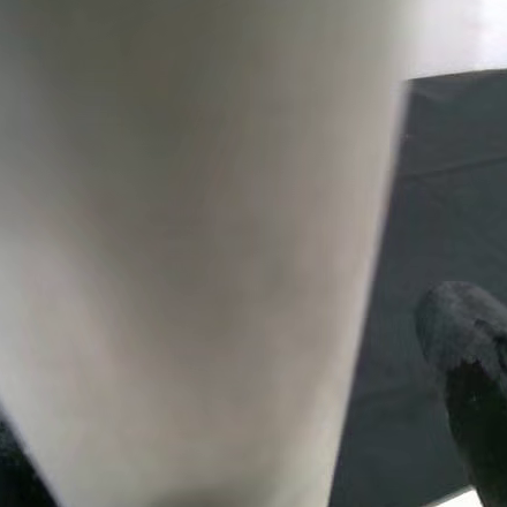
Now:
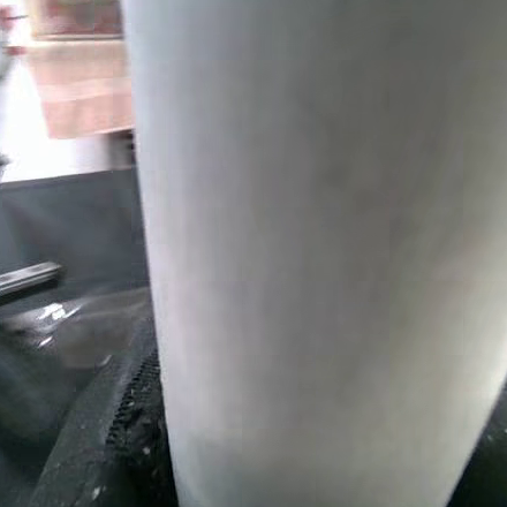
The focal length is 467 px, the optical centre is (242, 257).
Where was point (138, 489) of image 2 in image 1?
on the gripper
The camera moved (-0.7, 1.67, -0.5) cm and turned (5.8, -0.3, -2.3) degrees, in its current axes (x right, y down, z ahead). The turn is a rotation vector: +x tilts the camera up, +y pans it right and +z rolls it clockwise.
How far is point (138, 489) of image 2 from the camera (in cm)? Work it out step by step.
Same point in image 1: it moves with the camera, so can't triangulate
Depth ≈ 5.8 cm
